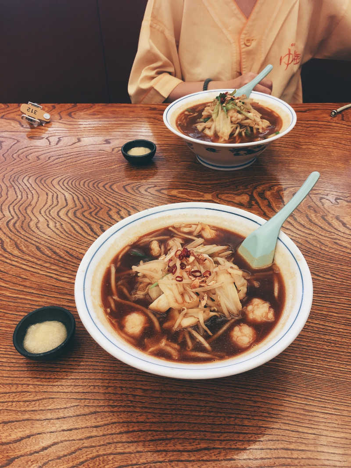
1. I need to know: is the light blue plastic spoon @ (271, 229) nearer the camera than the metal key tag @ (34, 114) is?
yes
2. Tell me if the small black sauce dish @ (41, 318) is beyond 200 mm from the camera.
yes
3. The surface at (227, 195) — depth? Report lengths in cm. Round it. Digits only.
65
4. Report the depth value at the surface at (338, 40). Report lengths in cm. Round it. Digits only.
100
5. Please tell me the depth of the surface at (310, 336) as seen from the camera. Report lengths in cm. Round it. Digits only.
46
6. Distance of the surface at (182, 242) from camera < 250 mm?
no
